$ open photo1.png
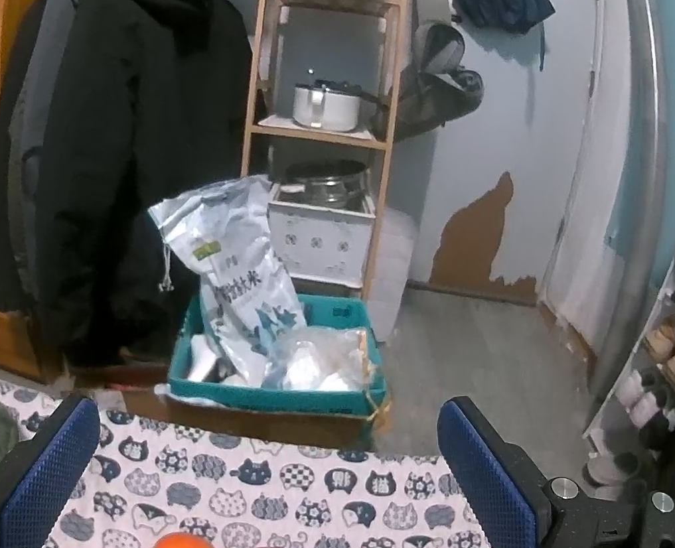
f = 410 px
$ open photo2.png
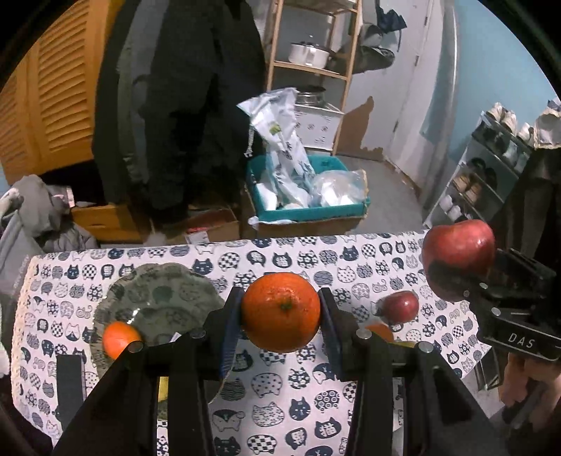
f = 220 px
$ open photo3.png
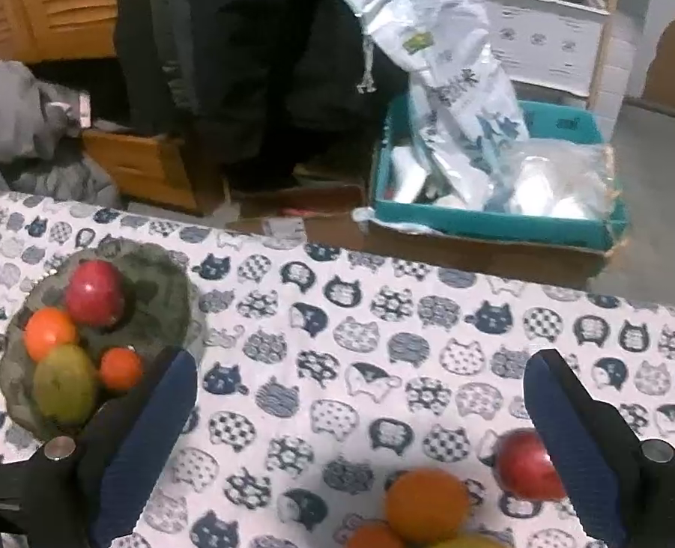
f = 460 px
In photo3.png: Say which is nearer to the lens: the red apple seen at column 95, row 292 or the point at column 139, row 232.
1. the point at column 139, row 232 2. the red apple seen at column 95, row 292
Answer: 2.
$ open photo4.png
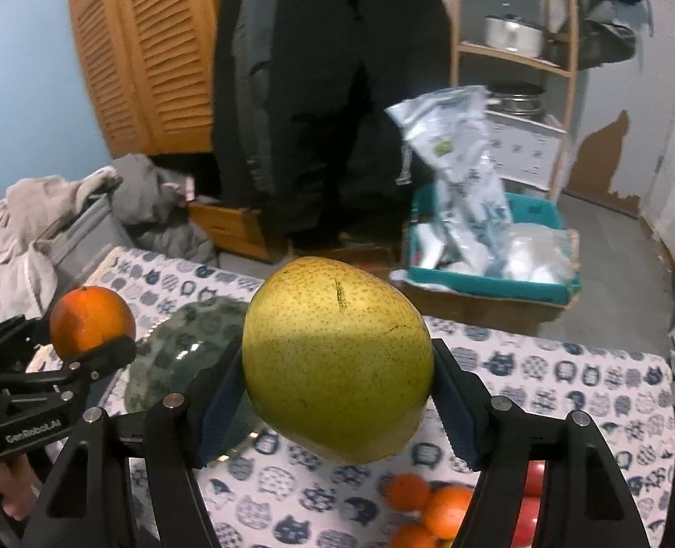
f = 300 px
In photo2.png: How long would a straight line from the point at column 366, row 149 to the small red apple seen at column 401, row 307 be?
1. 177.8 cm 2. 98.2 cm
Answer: 1.
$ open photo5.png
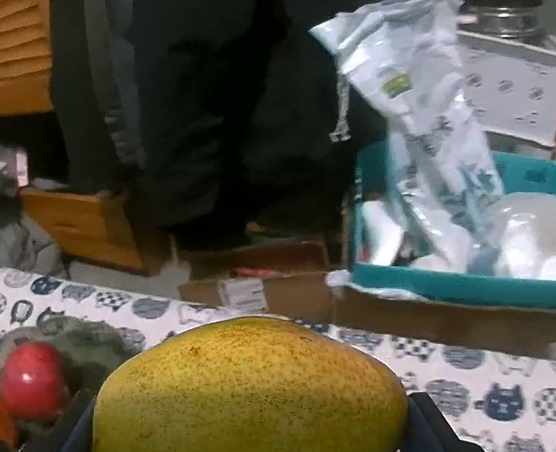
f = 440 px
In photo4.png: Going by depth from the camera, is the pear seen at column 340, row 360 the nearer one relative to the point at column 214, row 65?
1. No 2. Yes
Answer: 2.
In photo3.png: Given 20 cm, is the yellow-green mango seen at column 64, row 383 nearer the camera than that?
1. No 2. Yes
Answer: 1.
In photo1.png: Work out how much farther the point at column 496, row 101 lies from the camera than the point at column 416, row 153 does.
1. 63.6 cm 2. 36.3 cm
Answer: 2.
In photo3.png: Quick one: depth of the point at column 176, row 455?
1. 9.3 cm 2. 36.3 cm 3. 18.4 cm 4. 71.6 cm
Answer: 2.
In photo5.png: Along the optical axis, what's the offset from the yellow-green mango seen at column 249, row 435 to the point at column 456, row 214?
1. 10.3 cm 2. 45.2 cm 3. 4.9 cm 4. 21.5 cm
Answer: 2.
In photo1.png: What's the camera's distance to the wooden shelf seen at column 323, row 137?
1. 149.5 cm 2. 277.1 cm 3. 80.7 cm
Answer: 3.
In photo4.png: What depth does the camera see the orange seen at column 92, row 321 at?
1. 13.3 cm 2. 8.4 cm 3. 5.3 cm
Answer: 1.
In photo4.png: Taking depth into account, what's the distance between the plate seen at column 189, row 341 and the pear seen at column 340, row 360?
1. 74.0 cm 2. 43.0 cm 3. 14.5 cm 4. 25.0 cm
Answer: 2.
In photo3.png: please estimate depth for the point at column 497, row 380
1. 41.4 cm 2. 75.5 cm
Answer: 1.
